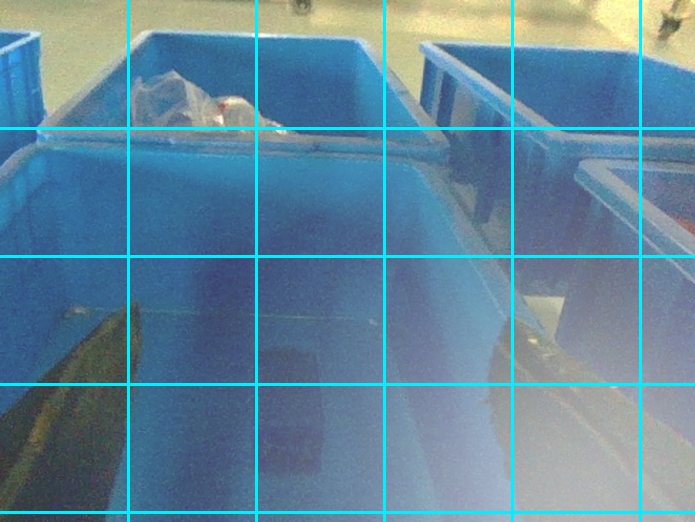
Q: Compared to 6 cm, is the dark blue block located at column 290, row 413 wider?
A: no
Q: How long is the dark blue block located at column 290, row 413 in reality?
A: 8.2 cm
